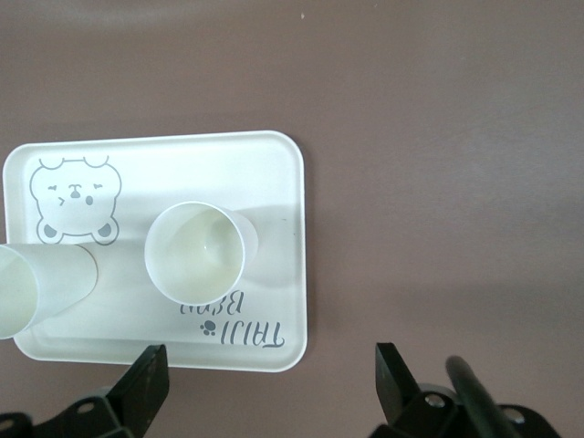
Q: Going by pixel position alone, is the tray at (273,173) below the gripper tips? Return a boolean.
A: false
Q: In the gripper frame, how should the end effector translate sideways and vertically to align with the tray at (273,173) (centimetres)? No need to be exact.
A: 1 cm left and 8 cm up
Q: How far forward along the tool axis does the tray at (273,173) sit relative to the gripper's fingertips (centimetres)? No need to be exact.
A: ~17 cm
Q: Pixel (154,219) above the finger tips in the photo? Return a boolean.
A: true
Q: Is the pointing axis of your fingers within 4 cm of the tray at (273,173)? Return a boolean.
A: false
